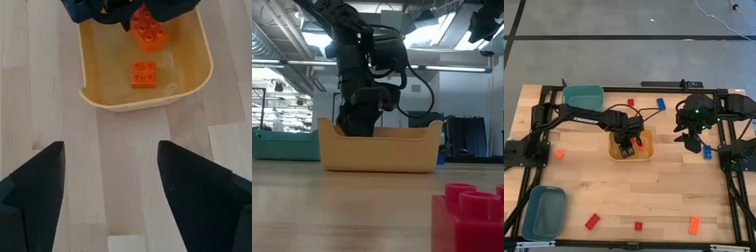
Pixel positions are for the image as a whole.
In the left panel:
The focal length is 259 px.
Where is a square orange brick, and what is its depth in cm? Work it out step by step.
Pixel: (144, 73)
Edges: (131, 75), (156, 75)
Size in pixels = 156 - 131 = 25 px
Physical size ≈ 3.2 cm
Depth = focal length · physical size / size in pixels = 259 · 3.2 / 25 = 33.2 cm
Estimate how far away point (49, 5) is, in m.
0.42
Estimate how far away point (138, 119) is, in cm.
35.1
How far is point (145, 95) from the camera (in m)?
0.35
